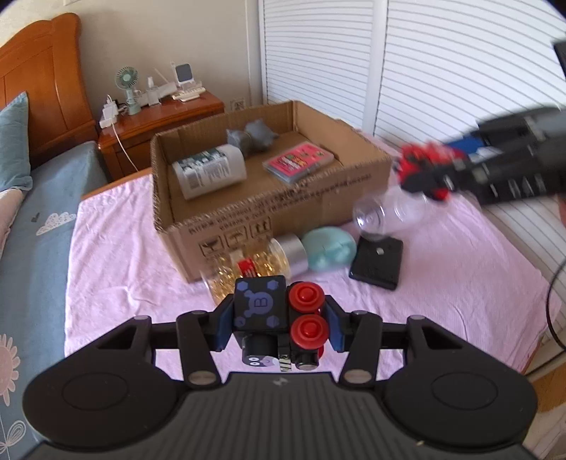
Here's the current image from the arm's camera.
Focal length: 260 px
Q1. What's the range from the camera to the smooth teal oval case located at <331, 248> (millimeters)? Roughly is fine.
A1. 250 millimeters

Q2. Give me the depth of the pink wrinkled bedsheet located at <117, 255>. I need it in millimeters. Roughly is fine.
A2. 280 millimeters

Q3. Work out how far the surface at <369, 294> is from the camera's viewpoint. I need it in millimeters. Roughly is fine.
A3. 237 millimeters

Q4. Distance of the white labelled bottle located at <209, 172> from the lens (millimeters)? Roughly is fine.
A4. 295 millimeters

